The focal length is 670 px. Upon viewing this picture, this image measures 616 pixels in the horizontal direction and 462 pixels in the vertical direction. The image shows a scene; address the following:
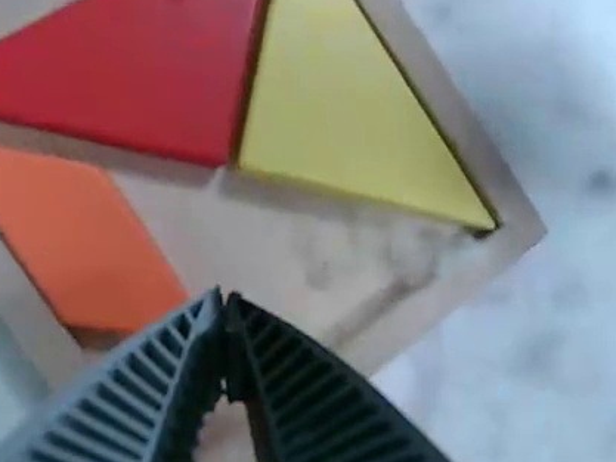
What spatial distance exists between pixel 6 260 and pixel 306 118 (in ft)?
0.245

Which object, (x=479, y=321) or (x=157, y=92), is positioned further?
(x=479, y=321)

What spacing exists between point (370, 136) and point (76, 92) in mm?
70

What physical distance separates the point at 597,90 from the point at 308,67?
0.290 feet

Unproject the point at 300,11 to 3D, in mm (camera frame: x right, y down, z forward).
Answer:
(-2, -54, 162)

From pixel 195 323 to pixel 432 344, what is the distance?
78mm

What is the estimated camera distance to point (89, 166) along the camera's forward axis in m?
0.143

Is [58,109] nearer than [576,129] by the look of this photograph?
Yes

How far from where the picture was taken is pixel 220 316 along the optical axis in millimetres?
120

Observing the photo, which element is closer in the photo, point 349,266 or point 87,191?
point 87,191

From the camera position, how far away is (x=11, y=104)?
0.139 metres

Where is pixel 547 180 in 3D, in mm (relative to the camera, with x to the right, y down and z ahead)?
(65, -14, 187)

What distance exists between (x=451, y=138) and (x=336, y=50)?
0.122ft

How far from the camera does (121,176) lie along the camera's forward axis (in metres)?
0.148

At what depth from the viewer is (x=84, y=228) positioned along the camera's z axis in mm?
142

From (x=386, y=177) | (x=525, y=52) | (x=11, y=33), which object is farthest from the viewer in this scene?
(x=525, y=52)

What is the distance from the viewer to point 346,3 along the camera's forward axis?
16.6 centimetres

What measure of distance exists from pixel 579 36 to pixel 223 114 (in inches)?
4.29

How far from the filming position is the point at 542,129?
18.8 centimetres

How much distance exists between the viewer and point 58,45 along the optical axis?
14.3cm

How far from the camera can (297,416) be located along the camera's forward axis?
9.6 centimetres

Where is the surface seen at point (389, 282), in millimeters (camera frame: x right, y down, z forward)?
(20, 13, 167)

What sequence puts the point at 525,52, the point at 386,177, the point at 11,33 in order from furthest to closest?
the point at 525,52 → the point at 386,177 → the point at 11,33
